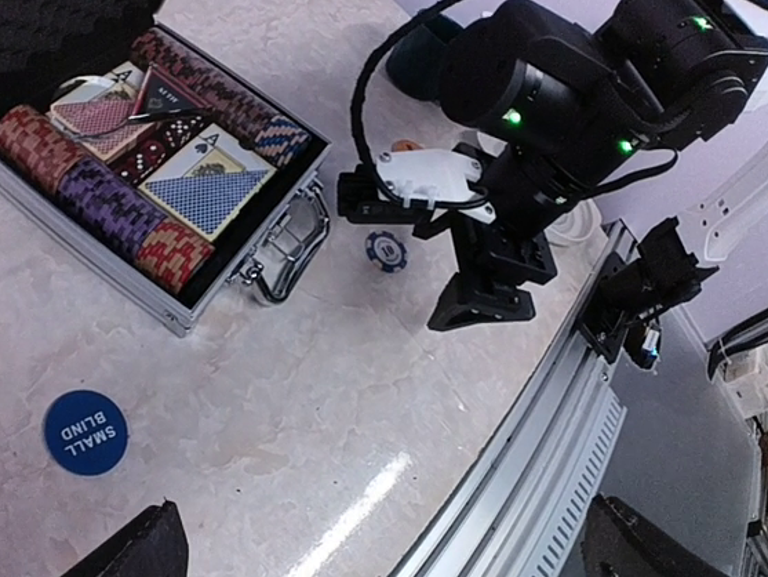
Query: To move the blue button at (86, 427) onto the spot of the blue chip at (389, 254) by the shortest path, which way does it go in the image, left or right?
Result: Right
Query: A robot computes the horizontal offset from the blue button at (86, 427) to the blue chip at (389, 254) in image pixels, with x increasing rightward. Is that offset negative or positive?
Result: Positive
Query: Would a stick that only spans the distance from the camera to the blue chip at (389, 254) be long enough to touch the blue button at (86, 427) from the camera?
Result: Yes
Query: To find the case at (31, 24) in a copy of this photo flipped top-to-bottom, should you look on the right or left?
Result: Left
Query: After a pan to centre the case at (31, 24) that stops halfway, on which side of centre does the case at (31, 24) remain, left or right?
Result: Left
